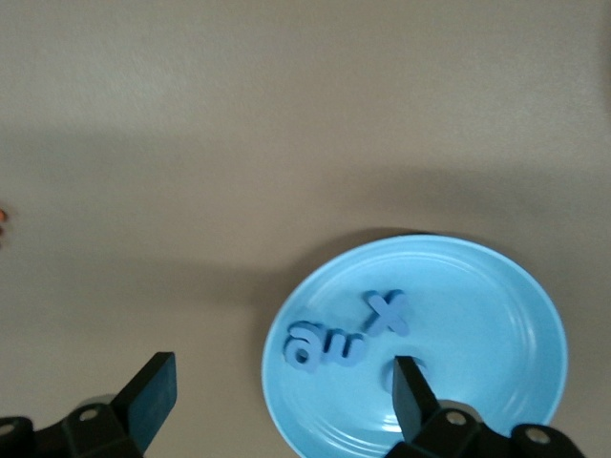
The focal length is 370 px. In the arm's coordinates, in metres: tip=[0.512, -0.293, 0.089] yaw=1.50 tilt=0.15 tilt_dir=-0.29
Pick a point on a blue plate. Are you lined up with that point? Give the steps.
Blue plate: at (487, 339)
Where the gripper would land: (295, 304)
Error right in the image ≈ 0.131 m
Error up in the image ≈ -0.035 m
Image right, in the arm's axes = (cos(yaw), sin(yaw)) = (cos(1.50), sin(1.50)) = (0.071, 0.997)
Image up, in the arm's axes = (-sin(yaw), cos(yaw)) = (-0.997, 0.071)
Move = error right · image right + error up · image up = 0.131 · (0.071, 0.997) + (-0.035) · (-0.997, 0.071) = (0.044, 0.128) m
Target = tip + move = (0.512, -0.293) + (0.044, 0.128) = (0.556, -0.165) m
Distance to move = √(0.044² + 0.128²) = 0.135 m
Lined up (within 0.02 m)? 0.135 ≥ 0.02, so no
